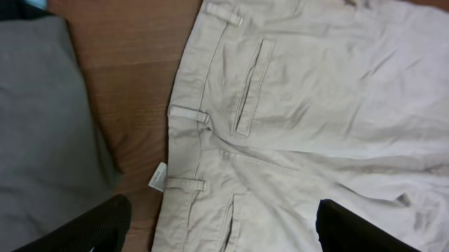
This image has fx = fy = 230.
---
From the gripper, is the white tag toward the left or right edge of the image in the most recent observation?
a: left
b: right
a
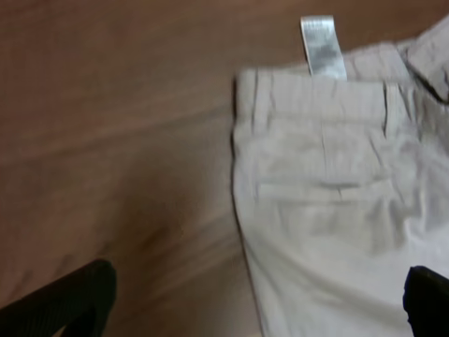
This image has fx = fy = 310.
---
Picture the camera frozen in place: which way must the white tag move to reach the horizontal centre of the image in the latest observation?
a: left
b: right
a
